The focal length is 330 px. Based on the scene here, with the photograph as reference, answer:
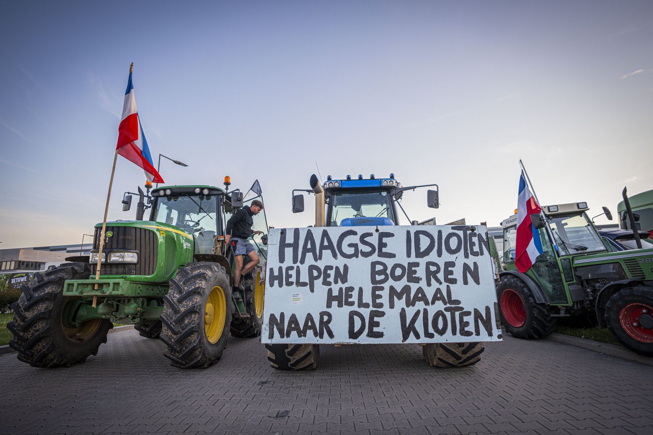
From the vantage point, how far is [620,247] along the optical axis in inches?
260

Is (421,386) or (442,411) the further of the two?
(421,386)

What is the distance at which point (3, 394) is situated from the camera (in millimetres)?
3430

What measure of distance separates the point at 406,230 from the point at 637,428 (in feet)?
8.13

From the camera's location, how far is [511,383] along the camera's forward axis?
11.7ft

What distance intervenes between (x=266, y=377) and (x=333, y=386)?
0.90 metres

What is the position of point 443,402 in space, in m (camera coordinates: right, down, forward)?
(1.08, 1.70, 3.02)

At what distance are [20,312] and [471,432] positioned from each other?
5.03 metres

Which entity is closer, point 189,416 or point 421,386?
point 189,416

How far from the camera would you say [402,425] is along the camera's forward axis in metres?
2.57

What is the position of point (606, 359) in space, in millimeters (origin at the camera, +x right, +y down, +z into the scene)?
(3961, 2008, 4645)

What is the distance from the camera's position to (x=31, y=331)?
3.95 meters

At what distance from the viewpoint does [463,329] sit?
3.59 meters

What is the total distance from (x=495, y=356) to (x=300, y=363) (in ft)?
9.82

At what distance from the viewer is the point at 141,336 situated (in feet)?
24.1

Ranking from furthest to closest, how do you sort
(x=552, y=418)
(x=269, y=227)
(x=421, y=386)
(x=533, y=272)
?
(x=533, y=272) > (x=269, y=227) > (x=421, y=386) > (x=552, y=418)

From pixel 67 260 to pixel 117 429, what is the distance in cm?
349

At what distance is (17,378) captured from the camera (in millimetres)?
3959

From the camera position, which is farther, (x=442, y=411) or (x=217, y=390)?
(x=217, y=390)

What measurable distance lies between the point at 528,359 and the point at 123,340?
7.49 metres

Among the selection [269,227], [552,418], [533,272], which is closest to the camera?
[552,418]

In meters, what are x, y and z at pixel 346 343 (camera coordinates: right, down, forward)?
(0.22, 1.38, 3.58)

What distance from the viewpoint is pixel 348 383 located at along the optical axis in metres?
3.64
